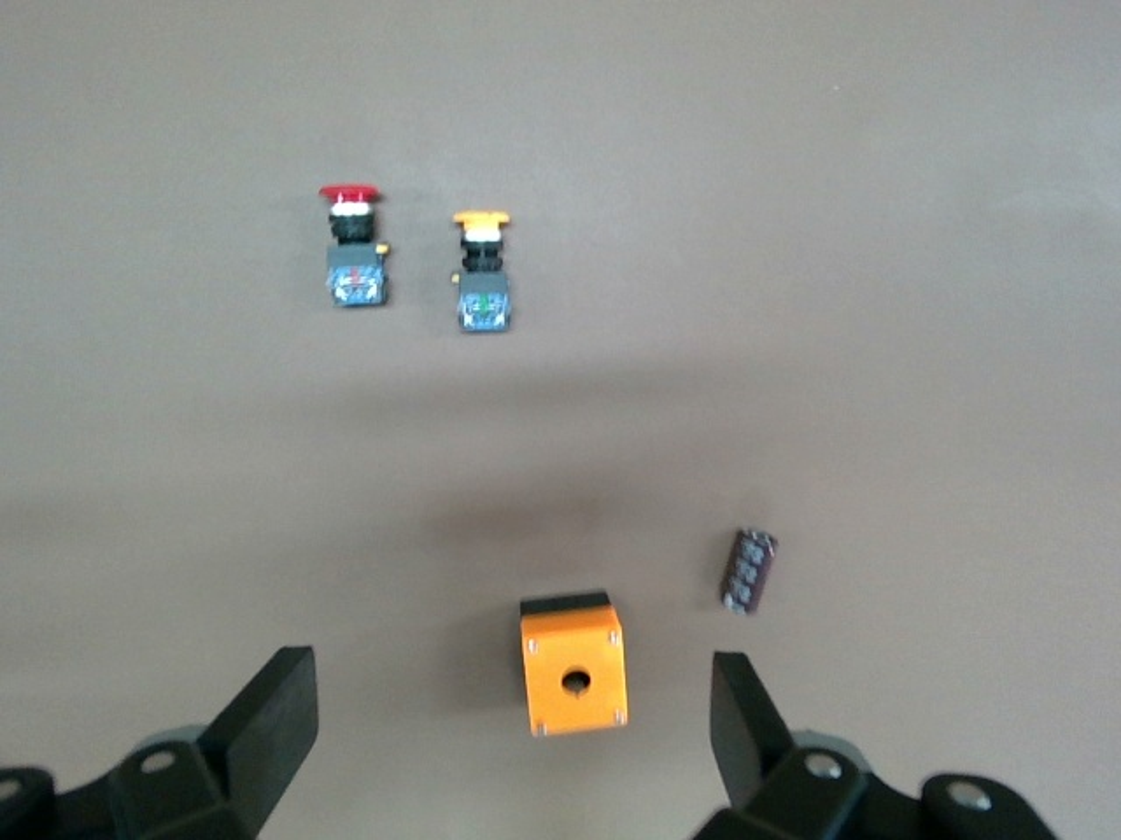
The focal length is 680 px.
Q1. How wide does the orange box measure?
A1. 7.3 cm

